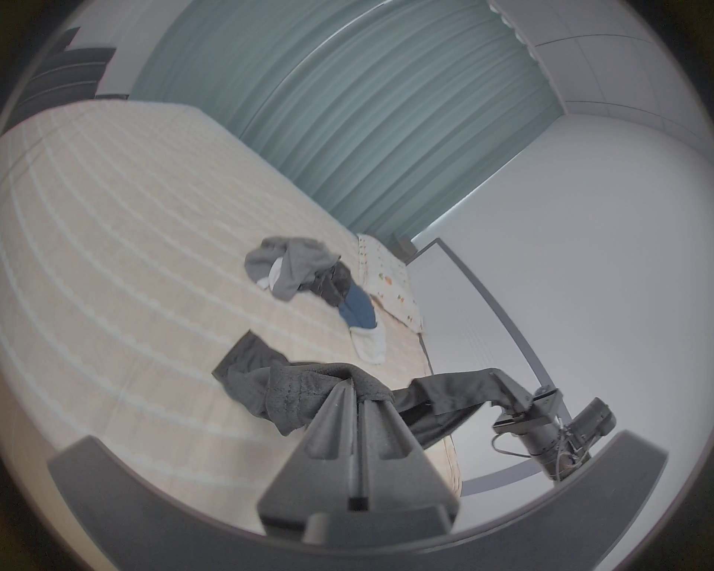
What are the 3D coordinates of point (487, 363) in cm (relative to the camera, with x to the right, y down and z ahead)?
(53.9, 32.2, 66.0)

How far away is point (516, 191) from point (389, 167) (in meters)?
0.984

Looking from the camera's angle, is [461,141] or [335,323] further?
[461,141]

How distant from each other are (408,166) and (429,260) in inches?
31.17

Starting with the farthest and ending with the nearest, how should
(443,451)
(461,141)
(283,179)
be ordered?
1. (461,141)
2. (283,179)
3. (443,451)

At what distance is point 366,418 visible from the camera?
0.216ft

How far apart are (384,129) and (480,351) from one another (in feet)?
5.153

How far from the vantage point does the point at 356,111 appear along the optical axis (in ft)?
3.666

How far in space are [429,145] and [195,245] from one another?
166.3 centimetres

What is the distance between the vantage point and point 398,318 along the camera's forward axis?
948 millimetres

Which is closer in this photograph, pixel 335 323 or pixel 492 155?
pixel 335 323

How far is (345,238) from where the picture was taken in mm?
1189

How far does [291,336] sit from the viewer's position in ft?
1.422

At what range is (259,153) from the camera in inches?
49.54

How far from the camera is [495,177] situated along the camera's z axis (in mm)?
1313

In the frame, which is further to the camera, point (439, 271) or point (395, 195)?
point (395, 195)

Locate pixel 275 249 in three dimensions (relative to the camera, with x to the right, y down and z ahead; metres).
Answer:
(-0.231, -0.102, 0.521)

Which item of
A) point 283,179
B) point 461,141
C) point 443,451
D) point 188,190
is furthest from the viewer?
point 461,141

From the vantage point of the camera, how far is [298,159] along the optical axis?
131.7cm

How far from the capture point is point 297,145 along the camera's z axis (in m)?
1.252

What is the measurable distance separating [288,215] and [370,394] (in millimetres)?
862

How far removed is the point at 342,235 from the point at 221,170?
0.752 metres

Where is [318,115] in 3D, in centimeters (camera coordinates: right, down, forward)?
(-27.8, -126.3, 112.4)
